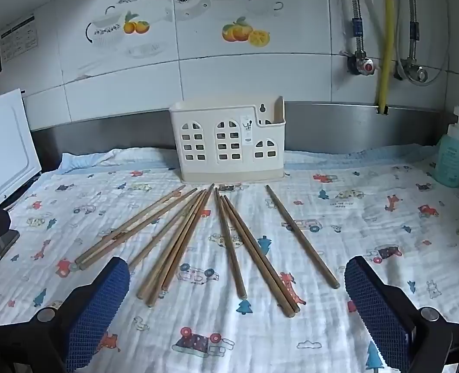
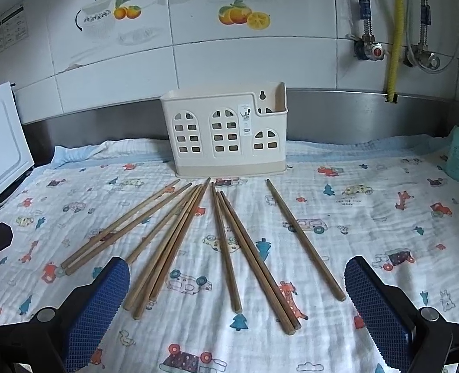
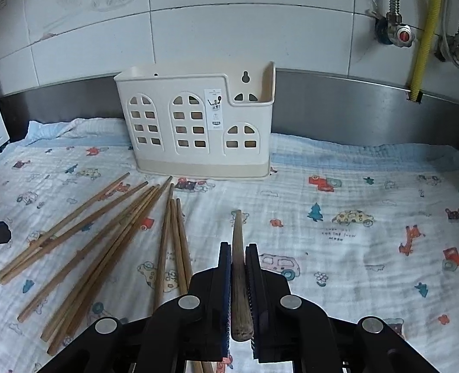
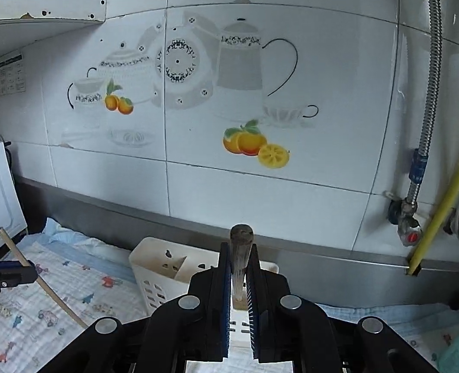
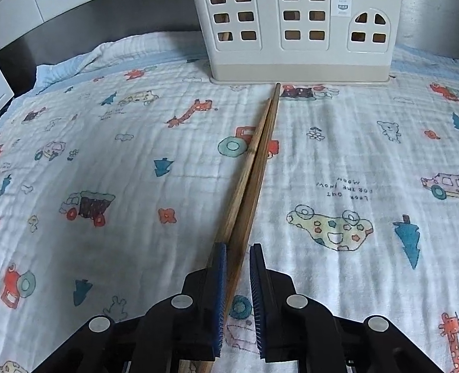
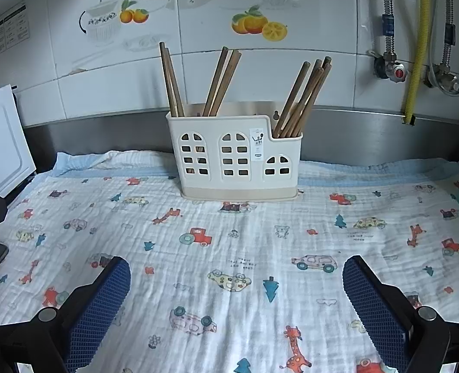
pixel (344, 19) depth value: 14.9 in
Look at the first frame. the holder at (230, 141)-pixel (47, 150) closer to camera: the holder at (230, 141)
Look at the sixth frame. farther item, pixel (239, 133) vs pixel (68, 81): pixel (68, 81)
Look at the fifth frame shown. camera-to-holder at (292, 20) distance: 7.5 in
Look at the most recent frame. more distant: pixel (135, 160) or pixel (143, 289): pixel (135, 160)
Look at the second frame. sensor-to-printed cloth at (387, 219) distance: 12.2 in
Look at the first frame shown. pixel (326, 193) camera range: 16.6 in
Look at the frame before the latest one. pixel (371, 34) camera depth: 7.4 in
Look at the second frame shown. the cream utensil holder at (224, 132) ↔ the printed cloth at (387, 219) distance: 10.6 in
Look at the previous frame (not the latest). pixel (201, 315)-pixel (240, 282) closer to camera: pixel (201, 315)
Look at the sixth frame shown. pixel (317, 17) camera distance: 15.1 in
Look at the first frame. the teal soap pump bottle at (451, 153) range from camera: 14.9 in
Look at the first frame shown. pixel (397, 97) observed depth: 19.9 in
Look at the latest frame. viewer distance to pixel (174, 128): 14.6 in
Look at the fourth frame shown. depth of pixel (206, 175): 16.7 in
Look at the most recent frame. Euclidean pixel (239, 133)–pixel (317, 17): 10.6 in
